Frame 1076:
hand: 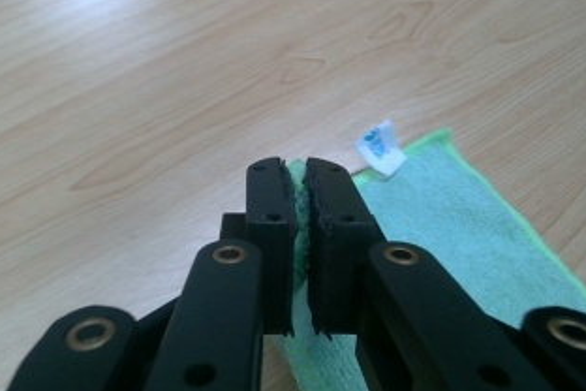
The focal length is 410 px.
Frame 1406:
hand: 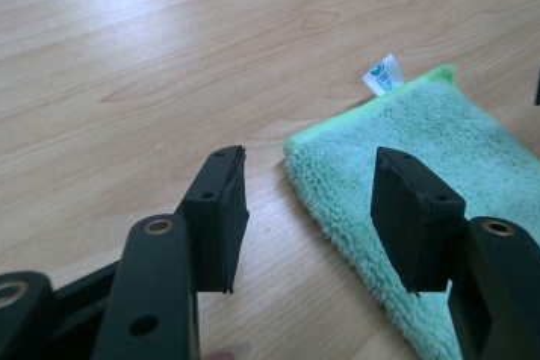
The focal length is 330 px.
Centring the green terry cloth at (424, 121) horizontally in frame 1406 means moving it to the left.
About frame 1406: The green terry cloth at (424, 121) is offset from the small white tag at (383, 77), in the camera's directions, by 2.0 cm right, 2.5 cm down and 0.7 cm back.
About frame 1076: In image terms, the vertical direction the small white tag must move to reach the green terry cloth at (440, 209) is down.
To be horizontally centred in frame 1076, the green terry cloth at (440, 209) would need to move left.
